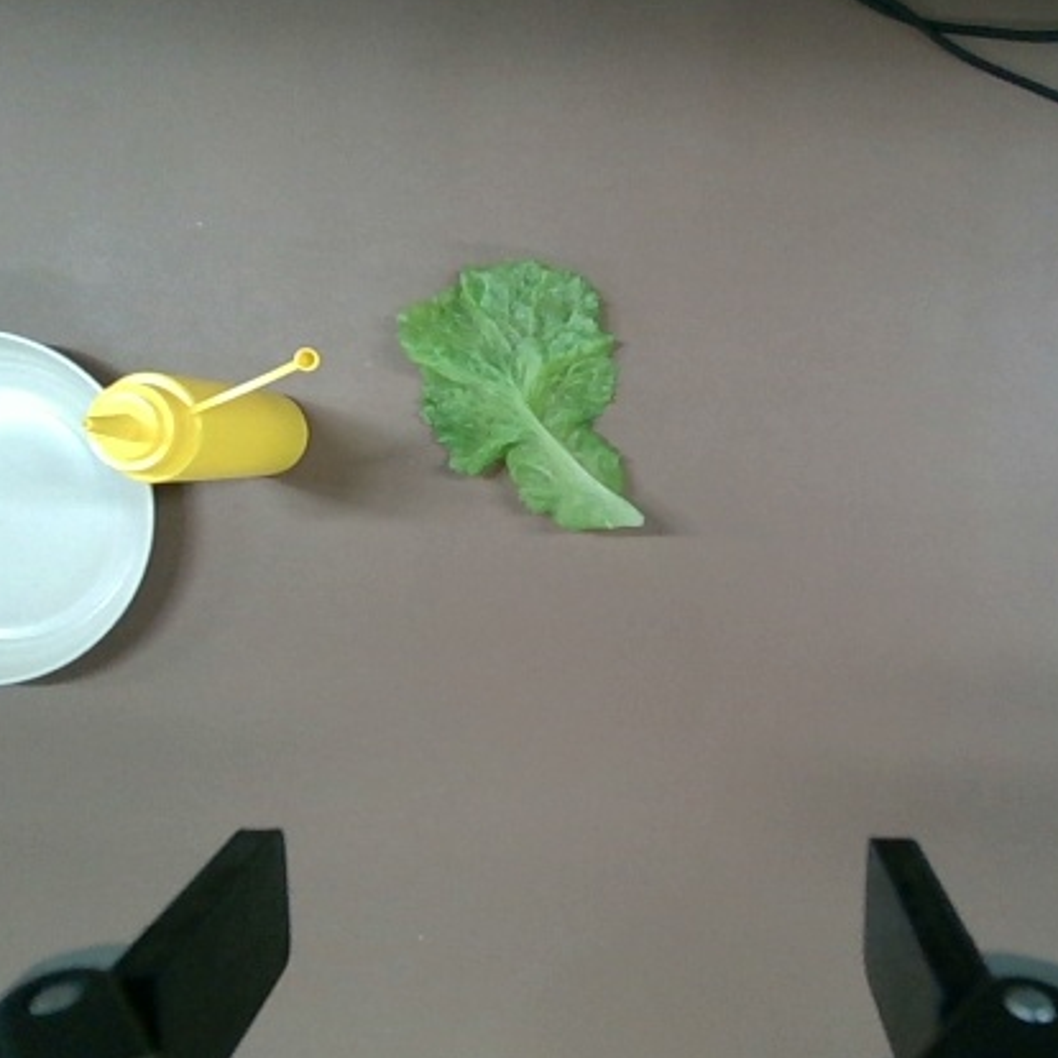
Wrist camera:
Which way should the yellow squeeze bottle @ [169, 430] be pushed to move it toward the middle of the photo, left or right?
a: right
b: left
a
If a printed copy of the photo were rotated by 180 degrees once, where would the yellow squeeze bottle @ [169, 430] be, left or right?
a: right
b: left
a
